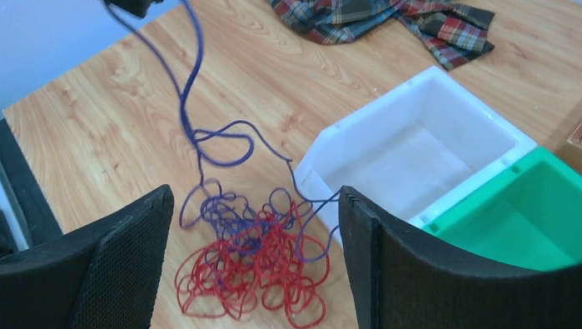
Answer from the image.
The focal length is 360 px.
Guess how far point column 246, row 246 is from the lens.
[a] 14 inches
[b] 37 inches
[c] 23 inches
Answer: [a]
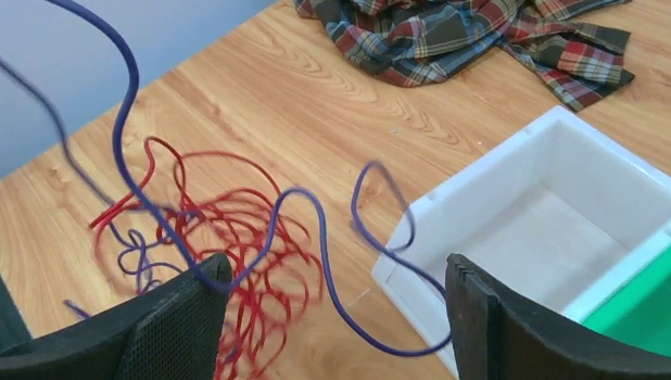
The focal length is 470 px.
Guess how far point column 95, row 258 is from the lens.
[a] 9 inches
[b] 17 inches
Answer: [b]
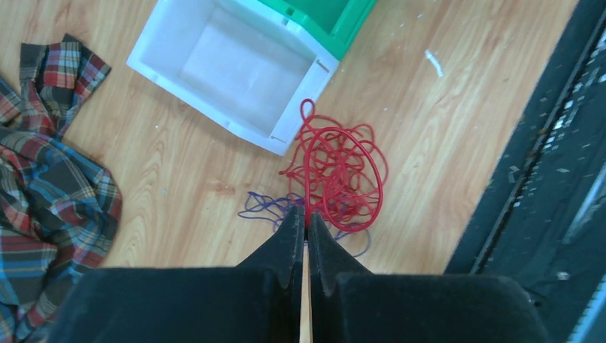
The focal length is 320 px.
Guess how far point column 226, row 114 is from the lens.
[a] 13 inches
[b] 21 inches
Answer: [a]
